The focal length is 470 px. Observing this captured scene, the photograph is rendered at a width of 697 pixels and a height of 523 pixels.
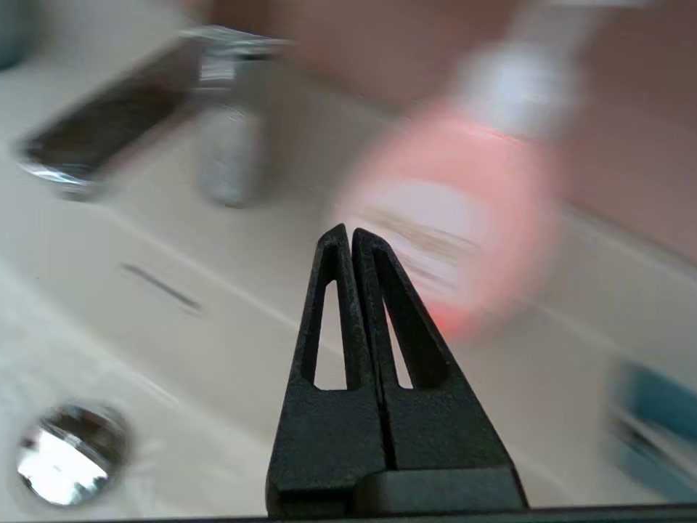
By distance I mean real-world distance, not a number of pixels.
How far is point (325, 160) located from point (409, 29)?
0.375ft

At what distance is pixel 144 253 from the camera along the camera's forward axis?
33.6 cm

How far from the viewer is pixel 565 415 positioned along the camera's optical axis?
0.311 meters

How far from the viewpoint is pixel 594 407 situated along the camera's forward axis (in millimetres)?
319

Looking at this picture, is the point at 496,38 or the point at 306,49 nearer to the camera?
the point at 496,38

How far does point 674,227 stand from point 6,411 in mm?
490

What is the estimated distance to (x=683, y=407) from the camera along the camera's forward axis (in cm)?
32.9

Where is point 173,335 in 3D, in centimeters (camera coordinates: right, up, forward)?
(-13.4, -5.6, 34.8)

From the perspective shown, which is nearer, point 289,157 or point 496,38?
point 496,38

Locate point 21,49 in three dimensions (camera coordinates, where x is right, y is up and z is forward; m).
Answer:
(-0.280, 0.182, 0.379)

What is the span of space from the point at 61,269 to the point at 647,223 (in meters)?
0.448

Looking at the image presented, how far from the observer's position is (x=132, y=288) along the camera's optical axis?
1.141 feet

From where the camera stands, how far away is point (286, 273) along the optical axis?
0.343m

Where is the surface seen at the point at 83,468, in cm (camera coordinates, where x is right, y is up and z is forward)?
(-17.8, -13.9, 29.9)

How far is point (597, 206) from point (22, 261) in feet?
1.493

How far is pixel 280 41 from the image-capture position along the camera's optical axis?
15.41 inches

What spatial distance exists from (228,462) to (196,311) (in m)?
0.112

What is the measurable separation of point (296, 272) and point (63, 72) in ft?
0.896

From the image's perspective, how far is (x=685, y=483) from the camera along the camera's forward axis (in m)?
0.316

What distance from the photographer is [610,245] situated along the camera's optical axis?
1.193ft
